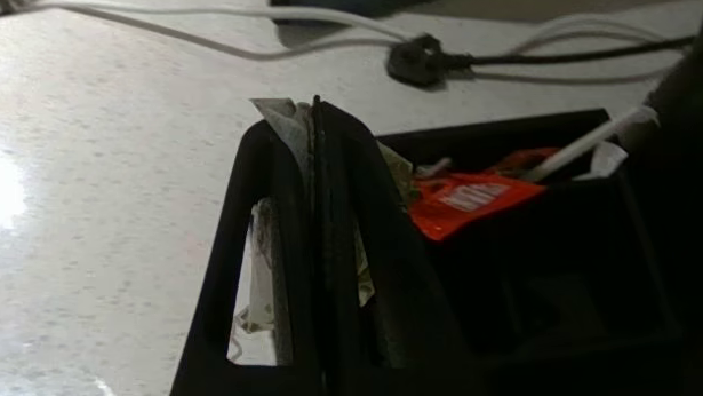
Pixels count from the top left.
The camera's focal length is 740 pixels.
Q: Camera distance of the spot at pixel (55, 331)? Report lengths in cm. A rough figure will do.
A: approximately 39 cm
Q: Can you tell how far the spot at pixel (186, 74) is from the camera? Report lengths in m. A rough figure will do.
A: approximately 0.49 m
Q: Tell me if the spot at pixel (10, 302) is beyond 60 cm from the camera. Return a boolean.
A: false
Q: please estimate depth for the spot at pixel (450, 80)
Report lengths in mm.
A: approximately 534 mm
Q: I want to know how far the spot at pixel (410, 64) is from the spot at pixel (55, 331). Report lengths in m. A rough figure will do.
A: approximately 0.29 m
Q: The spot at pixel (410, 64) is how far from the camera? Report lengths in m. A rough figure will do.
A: approximately 0.52 m
